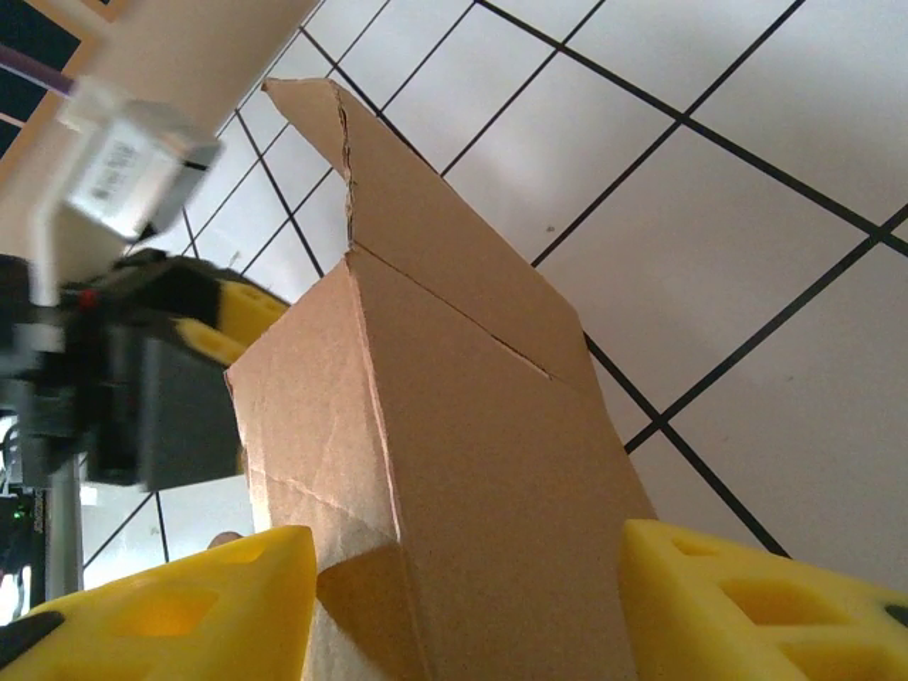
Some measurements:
Determine whether the gripper is lined up with the box seen at 423,422 to a tolerance of 0.029 m. Yes or no?
Answer:
yes
